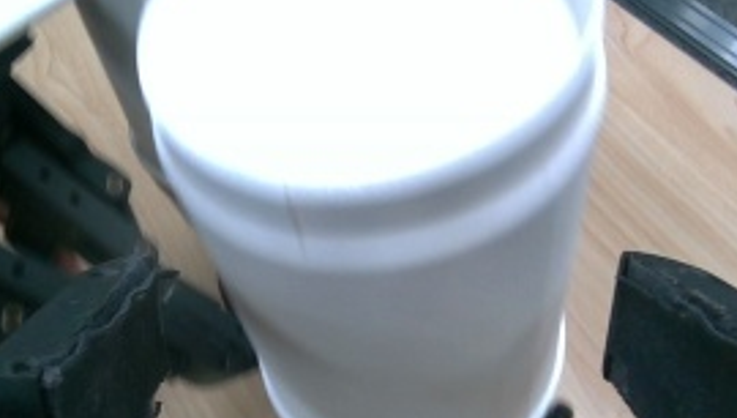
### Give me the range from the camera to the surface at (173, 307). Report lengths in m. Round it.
0.18 m

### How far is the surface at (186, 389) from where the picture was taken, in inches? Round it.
12 in

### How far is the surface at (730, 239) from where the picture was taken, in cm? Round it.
33 cm

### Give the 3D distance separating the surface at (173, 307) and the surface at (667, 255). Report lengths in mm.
265 mm

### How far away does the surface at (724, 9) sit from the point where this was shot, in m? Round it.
1.29 m

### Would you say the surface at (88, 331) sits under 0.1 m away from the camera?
yes

